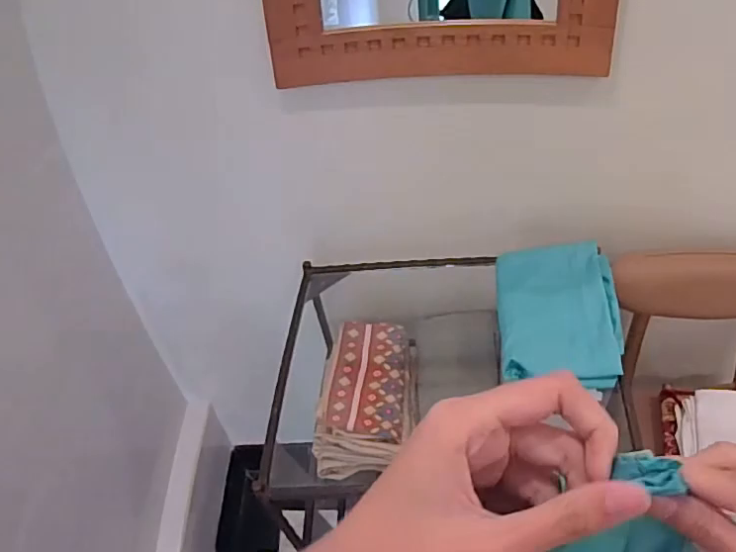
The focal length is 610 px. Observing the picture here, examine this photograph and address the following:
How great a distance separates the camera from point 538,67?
92.3 centimetres

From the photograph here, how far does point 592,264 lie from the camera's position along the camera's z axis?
1.03 meters

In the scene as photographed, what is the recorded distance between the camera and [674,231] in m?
1.02

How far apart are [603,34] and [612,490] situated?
872 mm

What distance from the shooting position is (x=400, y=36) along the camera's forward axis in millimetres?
938

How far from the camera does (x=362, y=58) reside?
959 millimetres

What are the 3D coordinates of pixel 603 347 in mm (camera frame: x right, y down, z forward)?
(363, 107, 889)

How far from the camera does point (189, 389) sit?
1686 millimetres

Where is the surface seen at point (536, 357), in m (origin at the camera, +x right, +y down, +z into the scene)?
(0.254, 0.122, 0.887)

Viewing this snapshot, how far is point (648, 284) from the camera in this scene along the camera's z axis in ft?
3.43

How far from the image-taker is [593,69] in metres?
0.90

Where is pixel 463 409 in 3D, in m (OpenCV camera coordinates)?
(0.034, 0.047, 0.211)

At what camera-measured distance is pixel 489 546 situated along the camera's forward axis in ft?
0.62
